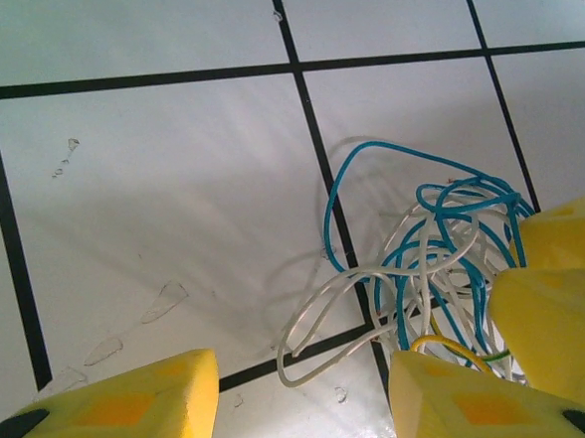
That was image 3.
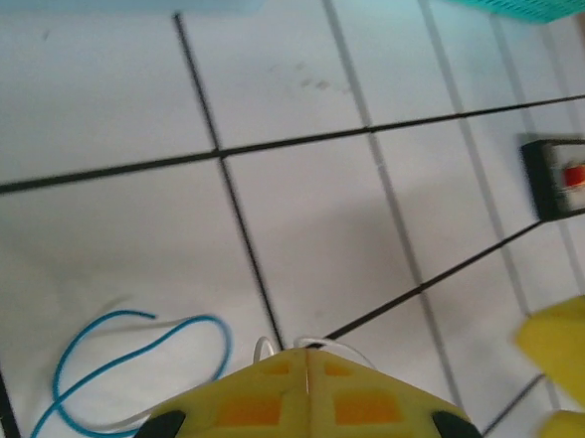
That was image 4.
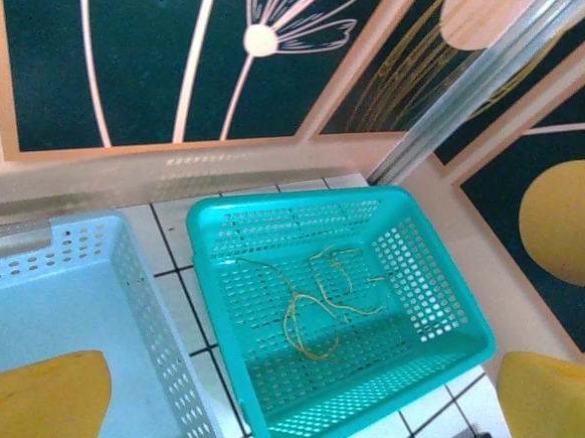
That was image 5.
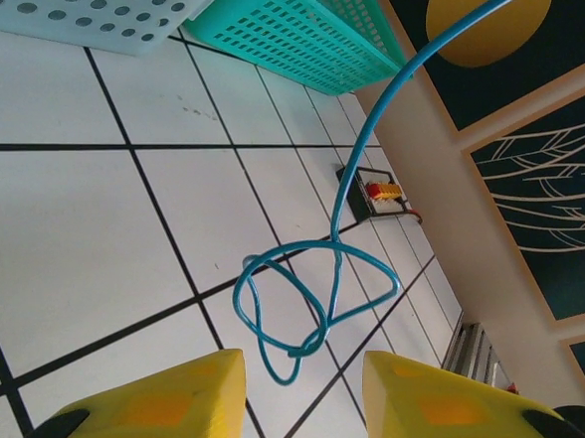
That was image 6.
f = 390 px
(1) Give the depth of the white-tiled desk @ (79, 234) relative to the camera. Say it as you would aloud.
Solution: nineteen centimetres
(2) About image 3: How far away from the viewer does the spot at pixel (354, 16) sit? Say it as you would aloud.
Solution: sixteen centimetres
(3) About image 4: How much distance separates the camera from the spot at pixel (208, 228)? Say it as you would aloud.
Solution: seventeen centimetres
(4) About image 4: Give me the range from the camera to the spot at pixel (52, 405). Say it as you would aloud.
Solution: thirteen centimetres
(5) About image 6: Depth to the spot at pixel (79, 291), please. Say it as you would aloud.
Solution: eighteen centimetres
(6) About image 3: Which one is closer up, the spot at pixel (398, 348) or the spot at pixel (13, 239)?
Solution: the spot at pixel (13, 239)
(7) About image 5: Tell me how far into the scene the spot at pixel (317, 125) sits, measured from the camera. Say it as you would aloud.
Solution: fifty-three centimetres
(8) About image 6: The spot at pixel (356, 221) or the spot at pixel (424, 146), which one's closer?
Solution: the spot at pixel (356, 221)
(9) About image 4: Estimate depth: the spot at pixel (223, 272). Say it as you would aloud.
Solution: seventeen centimetres
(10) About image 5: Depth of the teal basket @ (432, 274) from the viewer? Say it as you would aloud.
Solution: fifty-five centimetres
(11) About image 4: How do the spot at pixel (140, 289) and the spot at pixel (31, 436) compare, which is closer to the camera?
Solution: the spot at pixel (31, 436)
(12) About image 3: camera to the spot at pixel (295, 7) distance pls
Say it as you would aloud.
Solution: fifteen centimetres
